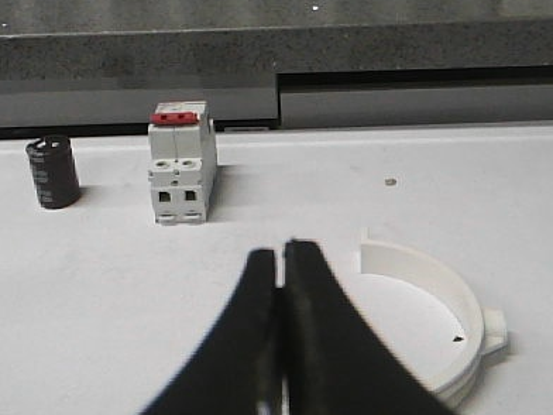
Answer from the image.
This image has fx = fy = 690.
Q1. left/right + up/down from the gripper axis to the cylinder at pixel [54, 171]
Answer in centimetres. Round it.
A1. 16 cm to the left, 14 cm down

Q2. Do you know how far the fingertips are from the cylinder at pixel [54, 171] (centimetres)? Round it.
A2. approximately 41 cm

